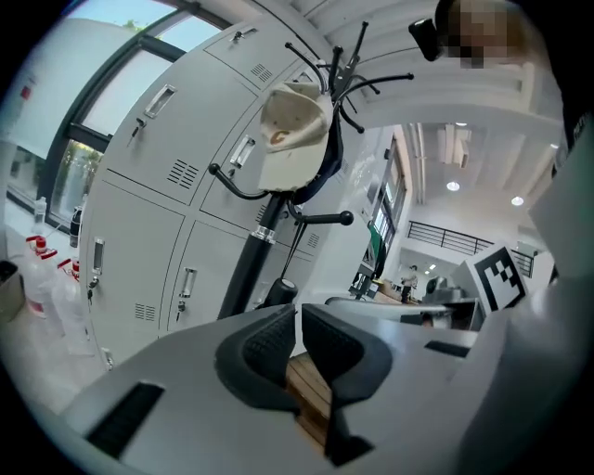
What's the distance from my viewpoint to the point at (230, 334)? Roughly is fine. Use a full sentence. In this image, the depth of the point at (230, 334) is roughly 60 mm.
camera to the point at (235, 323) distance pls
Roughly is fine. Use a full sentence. The distance between the lens and the point at (235, 323) is 72 mm.
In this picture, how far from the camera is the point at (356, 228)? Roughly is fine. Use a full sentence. The point at (356, 228) appears at a camera distance of 873 mm.
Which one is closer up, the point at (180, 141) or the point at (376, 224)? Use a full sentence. In the depth comparison of the point at (180, 141) and the point at (376, 224), the closer one is the point at (180, 141).
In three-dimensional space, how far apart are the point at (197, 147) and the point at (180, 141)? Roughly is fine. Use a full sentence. The distance from the point at (197, 147) to the point at (180, 141) is 48 mm.
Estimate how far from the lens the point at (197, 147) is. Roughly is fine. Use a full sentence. Relative to the camera, the point at (197, 147) sits at a depth of 290 mm.
